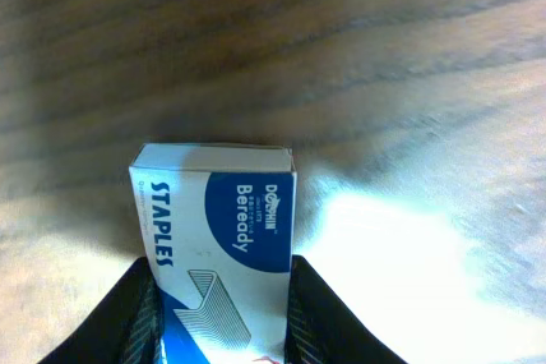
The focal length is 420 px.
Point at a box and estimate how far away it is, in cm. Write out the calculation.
Pixel: (213, 190)
Endpoints: (147, 256), (290, 256)
Apparent span = 290 − 147 = 143 px
True span ≈ 2.7 cm
Depth = focal length × true span / apparent span = 420 × 2.7 / 143 = 7.9 cm
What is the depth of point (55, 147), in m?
0.094
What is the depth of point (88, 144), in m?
0.093
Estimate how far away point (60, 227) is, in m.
0.102
